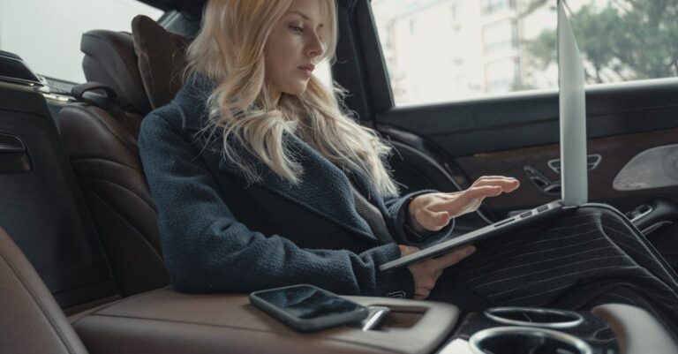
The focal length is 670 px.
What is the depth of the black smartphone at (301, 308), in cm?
82.7
